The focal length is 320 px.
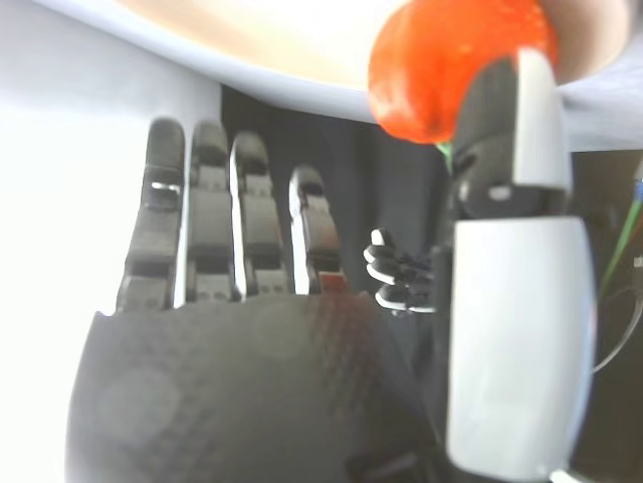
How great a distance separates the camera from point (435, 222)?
717 millimetres

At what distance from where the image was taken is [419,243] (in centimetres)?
72.0

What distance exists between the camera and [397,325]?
2.505ft

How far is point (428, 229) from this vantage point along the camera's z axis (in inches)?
28.26

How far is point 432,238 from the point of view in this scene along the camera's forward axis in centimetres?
72.2
